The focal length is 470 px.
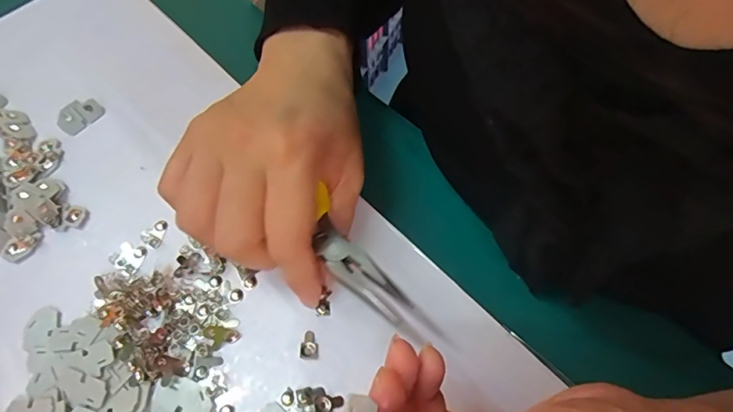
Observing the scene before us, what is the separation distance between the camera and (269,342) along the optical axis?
233 millimetres

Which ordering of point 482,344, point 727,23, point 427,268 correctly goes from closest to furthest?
1. point 727,23
2. point 482,344
3. point 427,268

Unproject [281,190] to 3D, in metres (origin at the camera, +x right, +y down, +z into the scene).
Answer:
(-0.036, -0.007, 0.199)

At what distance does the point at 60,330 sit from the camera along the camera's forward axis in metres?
0.236

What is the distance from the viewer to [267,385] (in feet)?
0.732

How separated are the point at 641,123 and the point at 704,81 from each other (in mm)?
22

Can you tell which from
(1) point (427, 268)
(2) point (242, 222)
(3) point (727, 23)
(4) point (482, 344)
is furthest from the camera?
(1) point (427, 268)

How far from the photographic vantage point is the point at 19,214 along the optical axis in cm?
25.9

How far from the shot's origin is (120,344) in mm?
230

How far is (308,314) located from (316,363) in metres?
0.025

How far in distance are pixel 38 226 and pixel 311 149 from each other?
0.573 feet

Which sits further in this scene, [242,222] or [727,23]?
[242,222]

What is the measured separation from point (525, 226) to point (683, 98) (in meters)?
0.087

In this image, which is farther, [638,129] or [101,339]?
[101,339]

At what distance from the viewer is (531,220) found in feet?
0.726

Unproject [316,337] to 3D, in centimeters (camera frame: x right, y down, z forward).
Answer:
(-2.5, 6.6, 23.3)

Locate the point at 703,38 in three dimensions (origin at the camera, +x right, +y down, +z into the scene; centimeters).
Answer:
(11.5, -5.7, 15.9)

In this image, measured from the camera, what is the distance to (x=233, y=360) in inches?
9.05

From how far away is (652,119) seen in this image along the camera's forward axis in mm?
167

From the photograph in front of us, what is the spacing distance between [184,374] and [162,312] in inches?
1.41

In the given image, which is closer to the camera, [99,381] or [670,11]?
[670,11]

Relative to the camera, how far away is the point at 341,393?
22.0 centimetres
